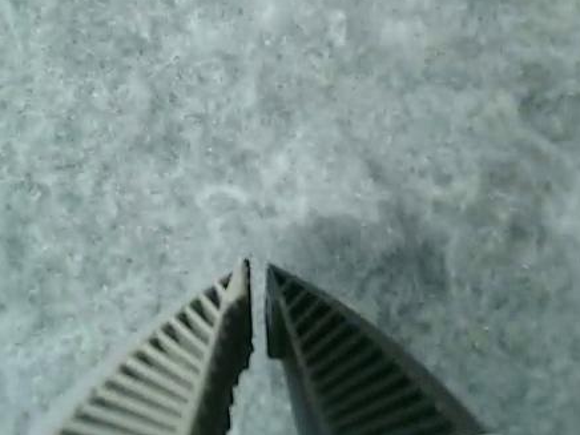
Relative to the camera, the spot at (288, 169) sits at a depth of 16.2cm.
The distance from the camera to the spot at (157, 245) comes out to 16.1cm.
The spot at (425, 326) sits 14.8cm from the camera.
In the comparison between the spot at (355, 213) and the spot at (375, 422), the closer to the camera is the spot at (375, 422).
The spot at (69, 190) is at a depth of 16.7cm.
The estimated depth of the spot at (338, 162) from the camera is 16.0cm.
